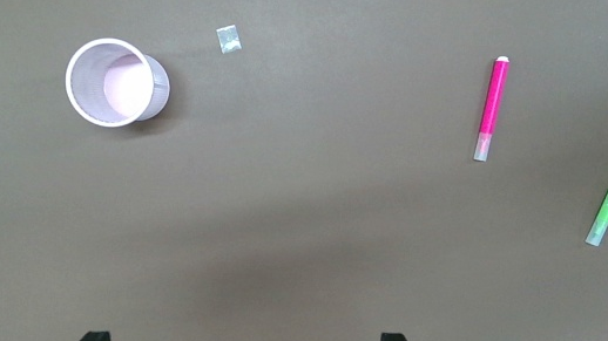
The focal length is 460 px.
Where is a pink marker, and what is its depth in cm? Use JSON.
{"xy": [492, 108], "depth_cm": 56.5}
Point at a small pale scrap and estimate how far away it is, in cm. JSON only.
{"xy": [229, 38], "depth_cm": 55.3}
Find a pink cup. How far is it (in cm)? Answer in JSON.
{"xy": [116, 82], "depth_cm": 54.9}
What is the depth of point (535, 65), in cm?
56.6
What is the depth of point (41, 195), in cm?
57.6
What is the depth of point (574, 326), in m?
0.618
